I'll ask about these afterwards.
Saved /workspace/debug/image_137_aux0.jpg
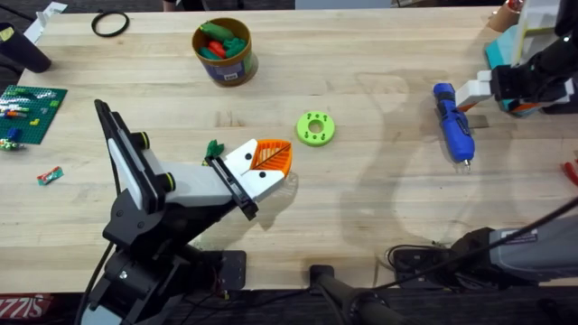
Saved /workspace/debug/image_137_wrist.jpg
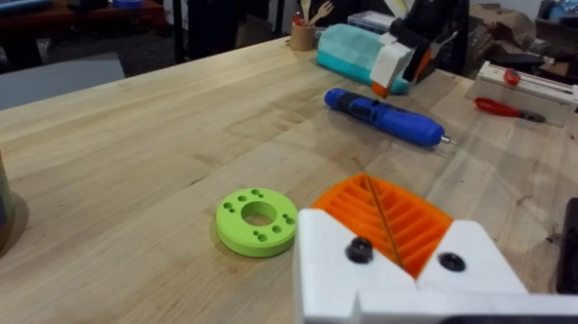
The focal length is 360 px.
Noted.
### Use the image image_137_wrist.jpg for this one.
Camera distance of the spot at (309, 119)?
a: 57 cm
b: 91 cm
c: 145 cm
a: 57 cm

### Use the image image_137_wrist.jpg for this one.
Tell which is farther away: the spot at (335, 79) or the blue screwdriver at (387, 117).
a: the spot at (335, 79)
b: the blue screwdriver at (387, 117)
a: the spot at (335, 79)

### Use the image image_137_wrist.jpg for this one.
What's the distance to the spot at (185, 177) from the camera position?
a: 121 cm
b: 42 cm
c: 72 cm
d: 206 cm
b: 42 cm

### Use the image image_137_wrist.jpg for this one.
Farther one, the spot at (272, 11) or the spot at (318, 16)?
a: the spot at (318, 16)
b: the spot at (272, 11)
b: the spot at (272, 11)

